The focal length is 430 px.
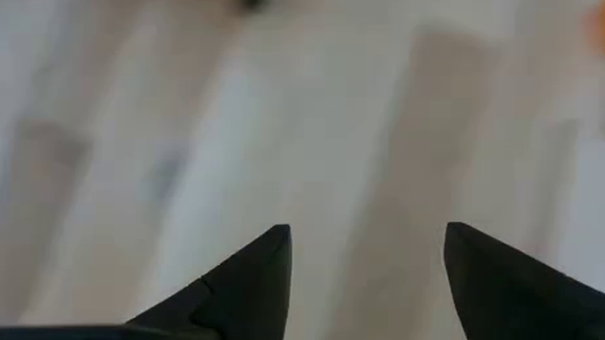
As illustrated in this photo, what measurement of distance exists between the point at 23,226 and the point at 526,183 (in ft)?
0.814

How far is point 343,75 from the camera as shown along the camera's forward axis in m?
0.217

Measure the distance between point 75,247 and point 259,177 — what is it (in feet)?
0.296

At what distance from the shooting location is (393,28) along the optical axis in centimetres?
22.1

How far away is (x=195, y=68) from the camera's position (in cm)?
21.2

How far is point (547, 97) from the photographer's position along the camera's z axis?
22.3cm

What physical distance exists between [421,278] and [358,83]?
0.342 feet

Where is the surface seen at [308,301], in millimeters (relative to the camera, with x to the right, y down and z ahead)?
(3, 64, 207)

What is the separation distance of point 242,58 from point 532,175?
163 millimetres

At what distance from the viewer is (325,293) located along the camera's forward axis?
0.681 ft

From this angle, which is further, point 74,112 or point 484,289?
point 74,112

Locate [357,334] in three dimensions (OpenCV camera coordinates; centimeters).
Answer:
(2.7, 8.0, 20.7)

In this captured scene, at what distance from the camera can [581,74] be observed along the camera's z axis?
22.5 centimetres

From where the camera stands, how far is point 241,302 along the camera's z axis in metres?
0.067

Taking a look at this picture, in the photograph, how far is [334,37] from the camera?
21.8 centimetres

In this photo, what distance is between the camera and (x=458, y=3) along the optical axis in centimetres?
22.4

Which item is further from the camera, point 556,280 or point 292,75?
point 292,75

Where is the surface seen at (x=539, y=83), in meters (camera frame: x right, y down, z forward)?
(0.129, -0.047, 0.224)

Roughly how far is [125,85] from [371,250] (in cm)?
14.4

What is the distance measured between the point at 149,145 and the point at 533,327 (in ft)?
0.604
